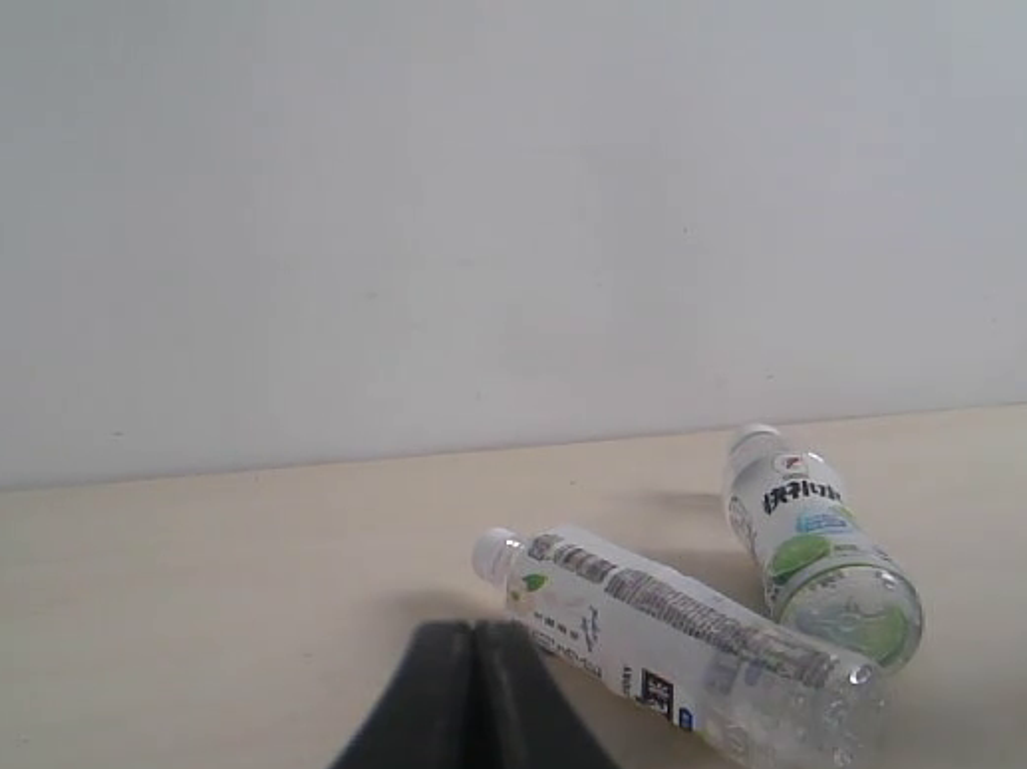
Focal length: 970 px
Query: How much jaw opening does the bottle @ (789, 704) require, in centimeters?
Result: 5.7
